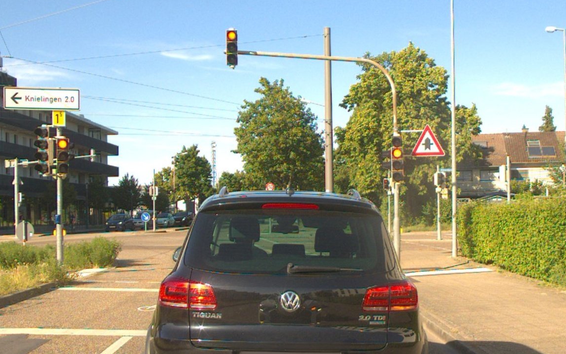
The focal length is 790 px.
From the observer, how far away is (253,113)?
68967 millimetres

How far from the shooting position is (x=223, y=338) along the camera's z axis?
15.4ft

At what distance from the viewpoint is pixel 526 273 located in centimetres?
1724

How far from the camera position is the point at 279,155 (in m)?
67.6

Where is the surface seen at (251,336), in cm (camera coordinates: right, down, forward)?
(-18, 86, 451)

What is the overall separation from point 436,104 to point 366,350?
4764 centimetres

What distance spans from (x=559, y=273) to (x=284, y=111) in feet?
175

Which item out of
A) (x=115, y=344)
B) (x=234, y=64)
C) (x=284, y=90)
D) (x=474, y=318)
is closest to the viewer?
(x=115, y=344)

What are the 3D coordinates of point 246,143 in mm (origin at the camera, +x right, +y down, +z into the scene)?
(-3203, -2795, 69888)

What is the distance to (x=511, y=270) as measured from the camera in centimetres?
1853

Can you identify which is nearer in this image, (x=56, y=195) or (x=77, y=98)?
(x=77, y=98)

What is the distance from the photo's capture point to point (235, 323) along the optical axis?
472cm

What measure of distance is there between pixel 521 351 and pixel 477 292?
5752 millimetres

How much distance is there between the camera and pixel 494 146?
74738mm

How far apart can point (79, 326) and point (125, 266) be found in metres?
11.5

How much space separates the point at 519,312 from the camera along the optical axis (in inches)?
443

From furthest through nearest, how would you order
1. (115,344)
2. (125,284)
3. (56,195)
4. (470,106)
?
(56,195) → (470,106) → (125,284) → (115,344)

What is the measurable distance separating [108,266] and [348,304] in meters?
18.0

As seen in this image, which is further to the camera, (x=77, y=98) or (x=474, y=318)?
(x=77, y=98)

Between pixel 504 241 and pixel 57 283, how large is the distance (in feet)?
33.3

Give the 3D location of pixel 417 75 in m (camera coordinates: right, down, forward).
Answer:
(8.46, -6.11, 50.20)

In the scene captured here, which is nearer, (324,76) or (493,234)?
(493,234)

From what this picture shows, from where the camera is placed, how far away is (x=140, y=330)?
1030cm
